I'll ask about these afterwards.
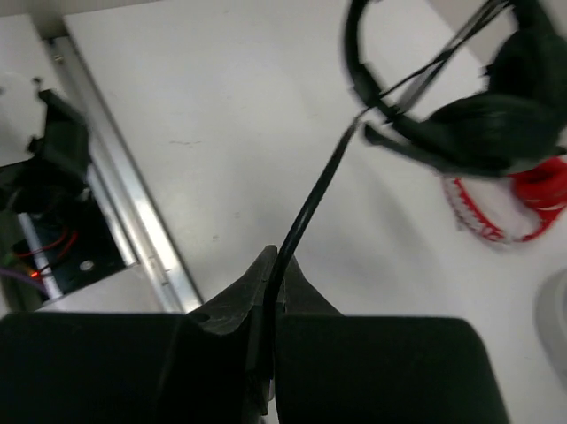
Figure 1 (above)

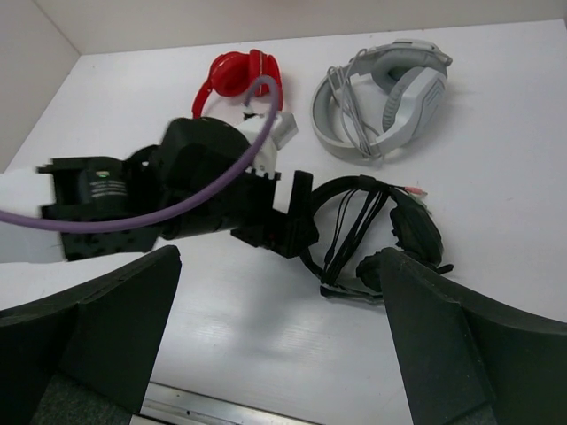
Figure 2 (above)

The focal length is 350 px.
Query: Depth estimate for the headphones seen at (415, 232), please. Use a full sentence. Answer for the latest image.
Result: From the lens, the headphones seen at (415, 232) is about 422 millimetres away.
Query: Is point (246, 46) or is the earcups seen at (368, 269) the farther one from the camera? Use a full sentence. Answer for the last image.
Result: Comparing point (246, 46) with the earcups seen at (368, 269), the object at greater depth is point (246, 46).
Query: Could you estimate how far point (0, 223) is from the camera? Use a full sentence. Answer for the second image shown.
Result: The distance from the camera to point (0, 223) is 230 millimetres.
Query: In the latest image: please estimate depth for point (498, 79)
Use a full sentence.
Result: Point (498, 79) sits 578 millimetres from the camera.
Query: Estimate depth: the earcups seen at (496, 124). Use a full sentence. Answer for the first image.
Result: The earcups seen at (496, 124) is at a depth of 241 millimetres.
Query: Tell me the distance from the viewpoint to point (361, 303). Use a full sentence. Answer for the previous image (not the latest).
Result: The camera sees point (361, 303) at a depth of 440 millimetres.
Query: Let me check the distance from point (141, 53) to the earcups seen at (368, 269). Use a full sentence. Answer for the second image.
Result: Going straight from point (141, 53) to the earcups seen at (368, 269) covers 788 millimetres.
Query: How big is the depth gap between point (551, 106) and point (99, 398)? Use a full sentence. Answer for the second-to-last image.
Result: The depth gap between point (99, 398) and the farther point (551, 106) is 213 millimetres.
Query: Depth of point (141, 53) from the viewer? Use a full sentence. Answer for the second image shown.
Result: The z-distance from the camera to point (141, 53) is 856 millimetres.
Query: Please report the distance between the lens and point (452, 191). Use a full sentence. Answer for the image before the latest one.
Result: The camera is separated from point (452, 191) by 533 millimetres.
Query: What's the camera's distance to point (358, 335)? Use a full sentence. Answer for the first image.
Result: The distance between the lens and point (358, 335) is 32 millimetres.
